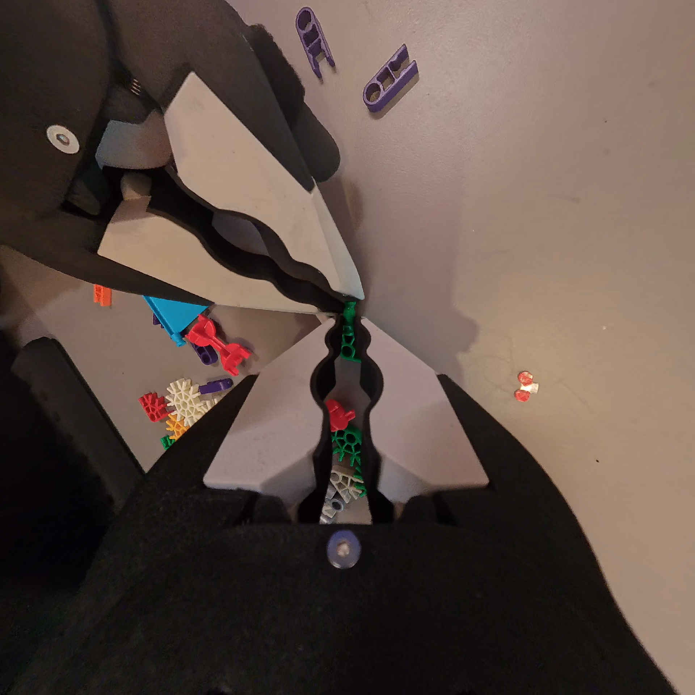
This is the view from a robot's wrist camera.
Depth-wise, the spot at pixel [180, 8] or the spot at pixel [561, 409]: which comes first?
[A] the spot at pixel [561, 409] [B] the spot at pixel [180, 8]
B
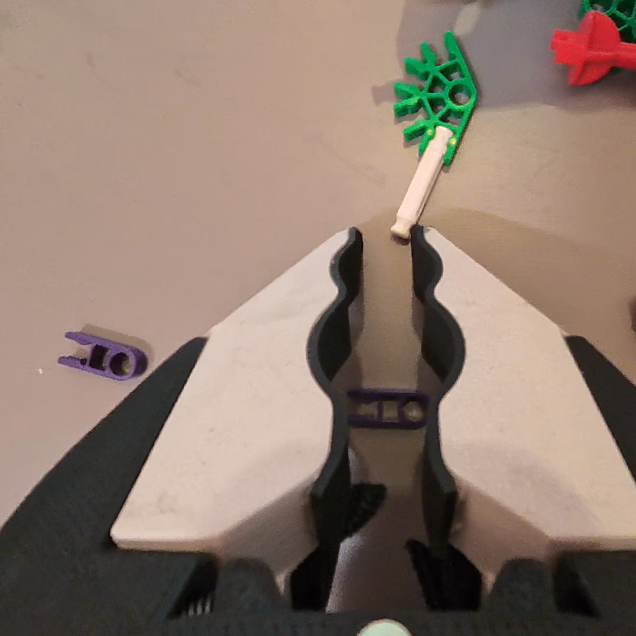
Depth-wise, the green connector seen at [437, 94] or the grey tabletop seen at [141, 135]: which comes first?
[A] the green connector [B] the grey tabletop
A
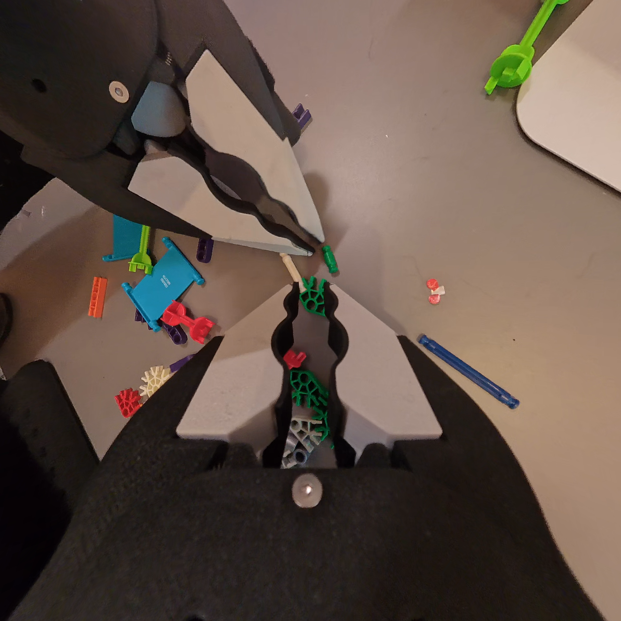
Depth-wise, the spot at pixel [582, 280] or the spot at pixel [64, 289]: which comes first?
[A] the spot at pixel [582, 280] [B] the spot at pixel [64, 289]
A
